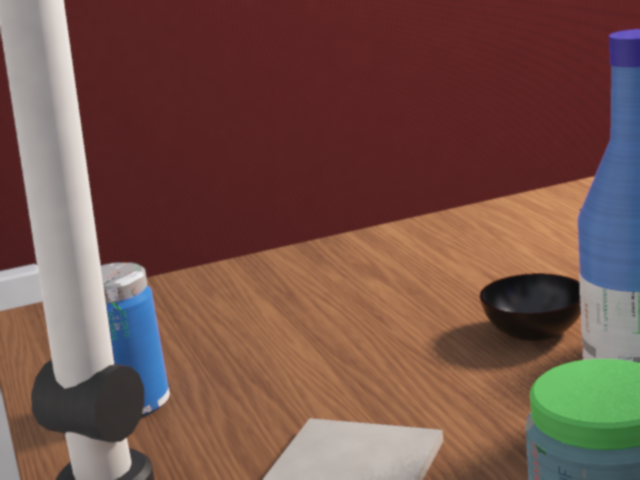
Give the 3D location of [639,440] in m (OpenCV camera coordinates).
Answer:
(0.153, 0.096, 0.541)

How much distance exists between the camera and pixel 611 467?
54.2 centimetres

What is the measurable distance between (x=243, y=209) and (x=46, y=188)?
9.881 feet

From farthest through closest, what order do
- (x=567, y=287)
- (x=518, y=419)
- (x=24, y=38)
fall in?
(x=567, y=287), (x=518, y=419), (x=24, y=38)

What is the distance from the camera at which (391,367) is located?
3.192 feet

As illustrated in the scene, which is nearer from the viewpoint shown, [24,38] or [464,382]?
[24,38]

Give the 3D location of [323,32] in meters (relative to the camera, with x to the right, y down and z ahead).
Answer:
(0.011, -0.646, 3.522)

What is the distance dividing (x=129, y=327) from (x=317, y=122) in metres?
2.752

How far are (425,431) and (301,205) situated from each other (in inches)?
113.55

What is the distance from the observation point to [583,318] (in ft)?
2.406

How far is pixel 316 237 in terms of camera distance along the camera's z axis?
3748 mm

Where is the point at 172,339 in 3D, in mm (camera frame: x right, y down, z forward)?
(-141, 95, 1084)

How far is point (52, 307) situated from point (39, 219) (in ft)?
0.196

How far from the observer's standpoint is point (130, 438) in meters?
0.905

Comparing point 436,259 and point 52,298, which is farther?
point 436,259

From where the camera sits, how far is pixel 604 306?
2.320ft

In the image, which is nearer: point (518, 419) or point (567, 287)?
point (518, 419)

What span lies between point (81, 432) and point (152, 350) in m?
0.176

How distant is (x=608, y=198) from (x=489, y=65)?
9.567 ft

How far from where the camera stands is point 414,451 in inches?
32.19

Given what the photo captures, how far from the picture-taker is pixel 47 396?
759 mm

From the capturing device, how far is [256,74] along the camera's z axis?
11.725 ft

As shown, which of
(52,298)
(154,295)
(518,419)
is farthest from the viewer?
(154,295)
